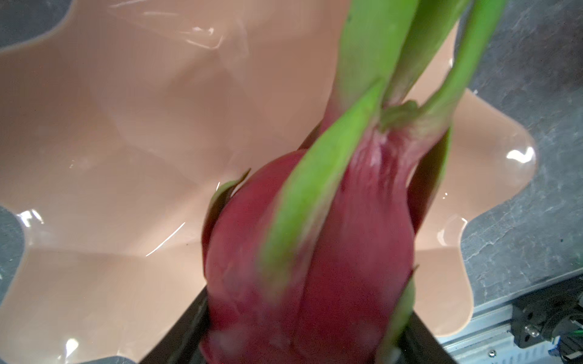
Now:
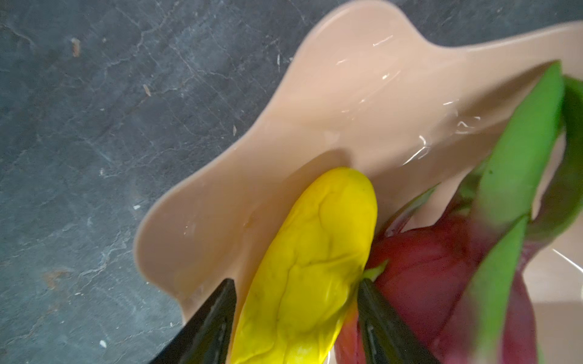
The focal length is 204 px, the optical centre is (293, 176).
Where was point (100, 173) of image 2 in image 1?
out of view
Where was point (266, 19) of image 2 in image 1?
out of view
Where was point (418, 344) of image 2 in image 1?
on the gripper
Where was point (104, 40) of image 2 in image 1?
out of view
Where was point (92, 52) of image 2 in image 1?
out of view
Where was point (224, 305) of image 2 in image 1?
on the gripper
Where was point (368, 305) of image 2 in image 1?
on the gripper
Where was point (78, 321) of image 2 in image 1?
out of view
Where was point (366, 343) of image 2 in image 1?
on the gripper
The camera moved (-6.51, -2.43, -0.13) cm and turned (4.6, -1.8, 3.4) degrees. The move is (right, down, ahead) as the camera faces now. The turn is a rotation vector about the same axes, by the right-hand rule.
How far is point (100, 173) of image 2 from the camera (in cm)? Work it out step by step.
In image 1: out of view, so can't triangulate
Estimated depth ≈ 13.1 cm
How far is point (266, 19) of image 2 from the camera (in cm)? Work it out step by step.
In image 1: out of view, so can't triangulate
Estimated depth ≈ 12.3 cm
